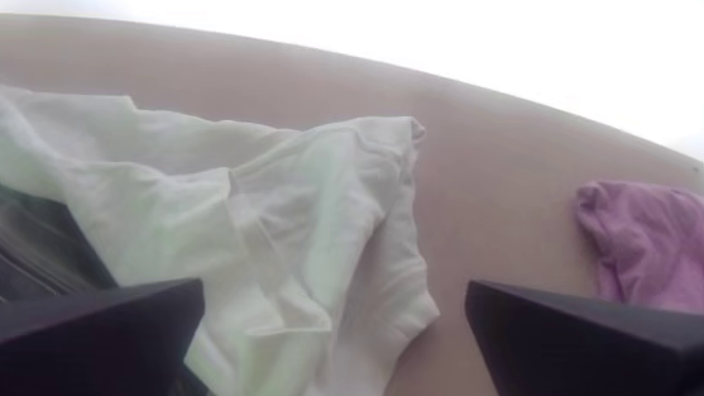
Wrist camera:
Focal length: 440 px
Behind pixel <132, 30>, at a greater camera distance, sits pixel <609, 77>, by 4.9 inches.
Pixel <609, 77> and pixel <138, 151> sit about 22.7 inches from each other.
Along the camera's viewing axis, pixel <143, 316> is 3.0 inches out.
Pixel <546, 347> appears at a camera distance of 2.9 inches.
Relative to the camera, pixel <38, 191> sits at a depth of 8.9 inches.
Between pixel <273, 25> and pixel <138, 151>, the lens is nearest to pixel <138, 151>.
